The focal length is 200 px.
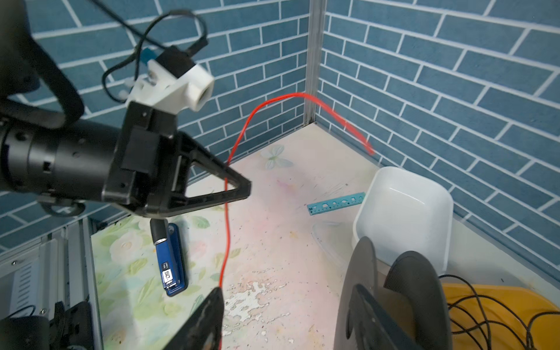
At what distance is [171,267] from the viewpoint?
369mm

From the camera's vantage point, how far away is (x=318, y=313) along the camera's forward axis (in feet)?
1.17

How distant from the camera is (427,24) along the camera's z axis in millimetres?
392

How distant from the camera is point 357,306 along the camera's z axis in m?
0.08

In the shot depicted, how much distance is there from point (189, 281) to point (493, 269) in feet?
2.02

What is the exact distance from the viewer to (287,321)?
1.143ft

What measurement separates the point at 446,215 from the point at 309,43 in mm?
567

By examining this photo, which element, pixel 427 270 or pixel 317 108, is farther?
pixel 317 108

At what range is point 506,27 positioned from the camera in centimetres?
31.7

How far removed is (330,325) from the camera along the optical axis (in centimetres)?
34.4

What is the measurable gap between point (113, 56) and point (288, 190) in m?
0.44

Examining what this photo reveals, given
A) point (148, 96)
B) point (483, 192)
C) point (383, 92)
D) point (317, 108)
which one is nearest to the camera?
point (148, 96)

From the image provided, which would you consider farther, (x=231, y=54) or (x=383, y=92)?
(x=383, y=92)

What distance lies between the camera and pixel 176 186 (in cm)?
15.7

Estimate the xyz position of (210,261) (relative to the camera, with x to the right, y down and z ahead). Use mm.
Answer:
(-157, 156, 416)

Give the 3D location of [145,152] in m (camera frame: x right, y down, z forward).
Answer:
(-0.090, -0.018, 0.128)

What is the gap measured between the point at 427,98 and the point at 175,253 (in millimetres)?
642
